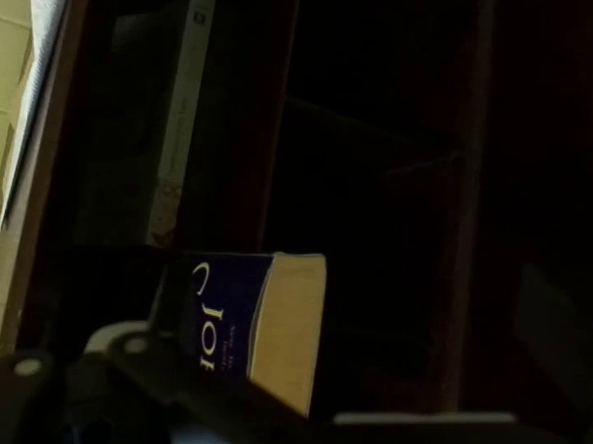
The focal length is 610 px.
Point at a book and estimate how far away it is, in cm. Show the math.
Position in the image: (149, 82)
Endpoints: (120, 245), (162, 7)
Span in the image = sqrt((162 - 120)^2 + (245 - 7)^2) = 242 px
Real span ≈ 19.3 cm
Distance = focal length * real span / span in the image = 610 * 19.3 / 242 = 48.6 cm
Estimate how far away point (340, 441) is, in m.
0.082
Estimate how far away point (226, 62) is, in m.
0.434
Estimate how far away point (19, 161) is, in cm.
34.2
